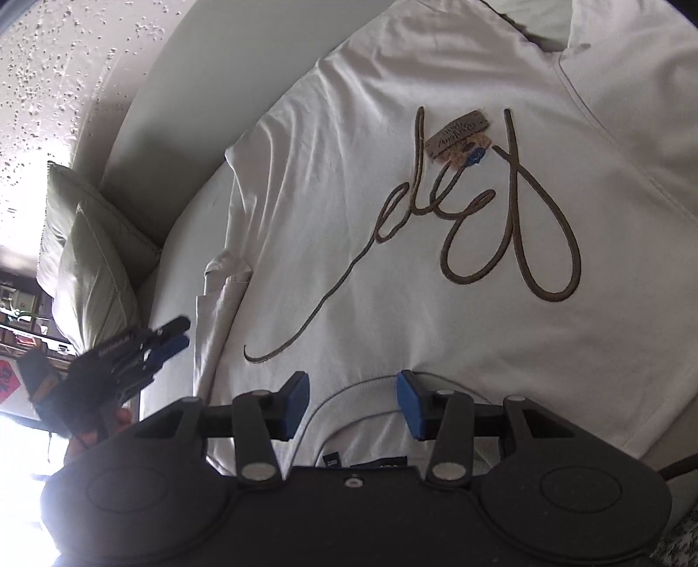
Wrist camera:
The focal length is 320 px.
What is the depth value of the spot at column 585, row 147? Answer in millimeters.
124mm
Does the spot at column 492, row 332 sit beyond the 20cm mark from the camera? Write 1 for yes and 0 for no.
0
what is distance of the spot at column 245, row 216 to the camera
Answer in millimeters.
370mm
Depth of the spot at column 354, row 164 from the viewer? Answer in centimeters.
25.6cm
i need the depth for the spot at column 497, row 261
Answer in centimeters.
14.4cm
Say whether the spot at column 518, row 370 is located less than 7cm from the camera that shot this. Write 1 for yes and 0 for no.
0
